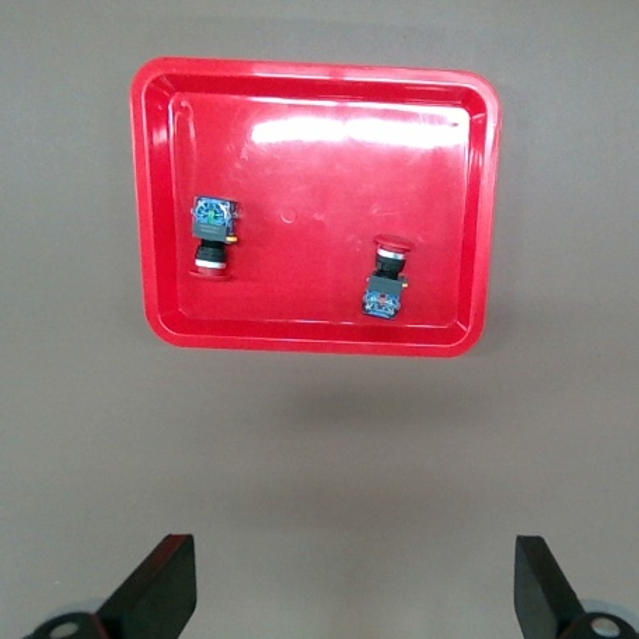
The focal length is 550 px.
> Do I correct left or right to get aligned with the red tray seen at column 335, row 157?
Left, no doubt.
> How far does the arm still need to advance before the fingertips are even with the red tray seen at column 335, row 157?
About 37.7 centimeters, forward only.
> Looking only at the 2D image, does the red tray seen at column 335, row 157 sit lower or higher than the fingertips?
The red tray seen at column 335, row 157 is higher in the 2D image.
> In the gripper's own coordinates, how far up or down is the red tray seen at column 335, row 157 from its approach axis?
That's 20.8 centimeters up, gripper frame.
